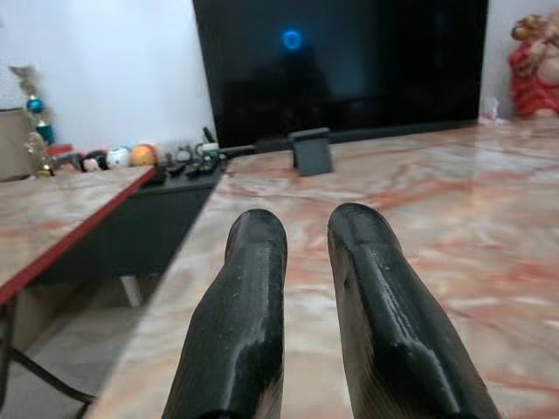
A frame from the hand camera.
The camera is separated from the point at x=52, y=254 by 501 millimeters.
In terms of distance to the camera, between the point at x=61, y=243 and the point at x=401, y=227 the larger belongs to the point at x=61, y=243.
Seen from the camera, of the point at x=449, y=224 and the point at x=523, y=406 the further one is the point at x=449, y=224.
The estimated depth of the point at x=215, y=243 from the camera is 443 millimeters.
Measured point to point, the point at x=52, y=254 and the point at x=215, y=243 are 254 millimeters apart.
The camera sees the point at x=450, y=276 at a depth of 321 millimeters.
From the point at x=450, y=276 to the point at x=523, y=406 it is 132 millimeters.
